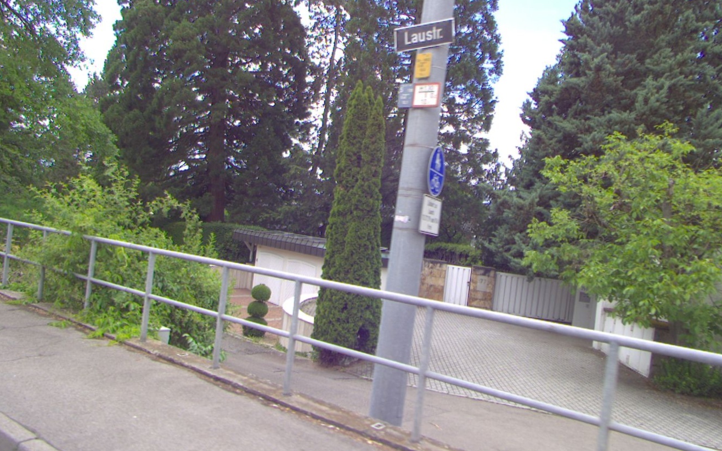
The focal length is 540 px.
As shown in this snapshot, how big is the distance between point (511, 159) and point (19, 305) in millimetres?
24463

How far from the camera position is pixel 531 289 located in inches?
788

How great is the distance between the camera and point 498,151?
25886 mm

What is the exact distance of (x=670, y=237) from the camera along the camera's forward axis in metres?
10.2

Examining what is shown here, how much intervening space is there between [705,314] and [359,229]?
6729 mm

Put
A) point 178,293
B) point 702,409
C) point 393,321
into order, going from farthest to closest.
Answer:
1. point 702,409
2. point 178,293
3. point 393,321

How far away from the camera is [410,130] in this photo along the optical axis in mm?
4686

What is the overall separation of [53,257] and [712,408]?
11403mm

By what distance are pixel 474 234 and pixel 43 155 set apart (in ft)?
86.6

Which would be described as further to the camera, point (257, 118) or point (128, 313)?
point (257, 118)

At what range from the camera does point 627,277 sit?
10683 millimetres

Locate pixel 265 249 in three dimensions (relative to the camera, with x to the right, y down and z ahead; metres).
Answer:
(-4.45, 1.08, 25.45)

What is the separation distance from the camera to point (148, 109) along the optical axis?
2977 centimetres

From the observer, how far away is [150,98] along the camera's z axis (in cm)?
3186

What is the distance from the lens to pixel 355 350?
12230mm

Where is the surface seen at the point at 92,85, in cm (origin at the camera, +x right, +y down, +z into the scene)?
(-2669, -1335, 5560)

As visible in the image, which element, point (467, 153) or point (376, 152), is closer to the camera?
point (376, 152)

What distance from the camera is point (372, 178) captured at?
11.5m

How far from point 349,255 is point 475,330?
6.67 meters

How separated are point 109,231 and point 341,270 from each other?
17.6 ft

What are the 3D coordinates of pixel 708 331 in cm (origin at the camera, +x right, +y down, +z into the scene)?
(679, 200, 1029)

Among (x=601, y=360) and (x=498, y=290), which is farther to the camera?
(x=498, y=290)

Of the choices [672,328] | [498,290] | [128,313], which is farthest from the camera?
[498,290]
